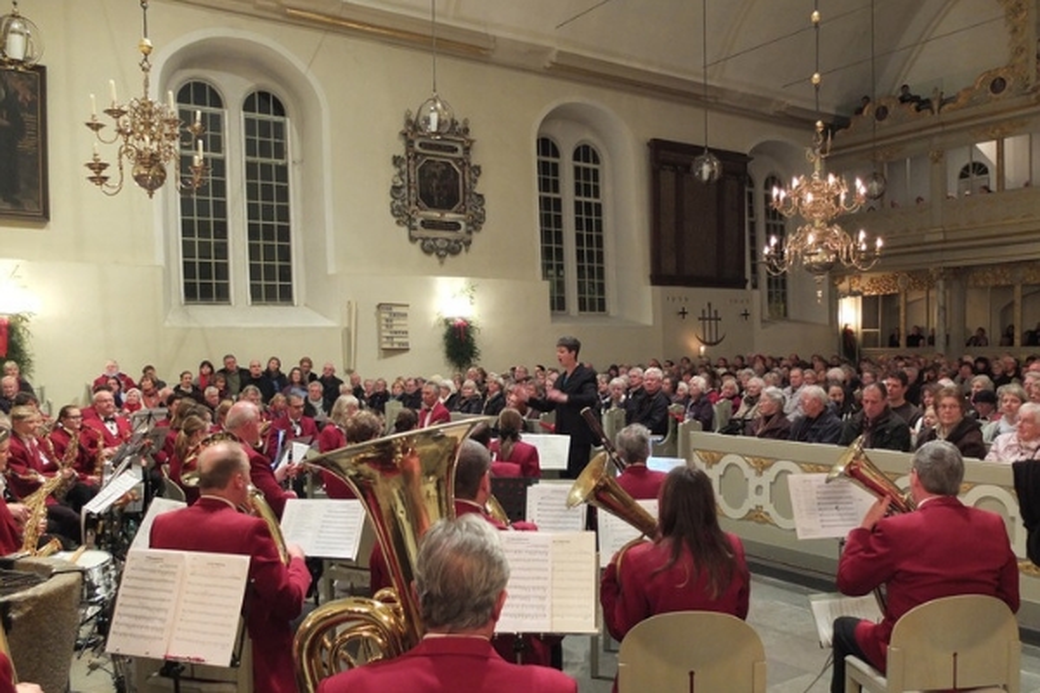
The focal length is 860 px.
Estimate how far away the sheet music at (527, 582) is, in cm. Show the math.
Edges: (523, 531), (522, 633)
Actual size ≈ 31.8 cm
Size in the image = √((523 - 522)² + (633 - 531)²) = 102 px
Depth = focal length · actual size / size in the image = 860 · 31.8 / 102 = 268.1 cm
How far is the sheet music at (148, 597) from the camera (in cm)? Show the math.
Edges: (154, 550), (135, 656)
Actual size ≈ 33.8 cm
Size in the image = √((154 - 135)² + (656 - 550)²) = 108 px
Depth = focal length · actual size / size in the image = 860 · 33.8 / 108 = 269.1 cm
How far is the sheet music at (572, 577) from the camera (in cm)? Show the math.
Edges: (575, 532), (574, 634)
Actual size ≈ 32.2 cm
Size in the image = √((575 - 574)² + (634 - 532)²) = 102 px
Depth = focal length · actual size / size in the image = 860 · 32.2 / 102 = 271.5 cm
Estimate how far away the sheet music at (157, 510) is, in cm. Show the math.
Edges: (173, 499), (130, 549)
Actual size ≈ 27.7 cm
Size in the image = √((173 - 130)² + (549 - 499)²) = 66 px
Depth = focal length · actual size / size in the image = 860 · 27.7 / 66 = 360.9 cm
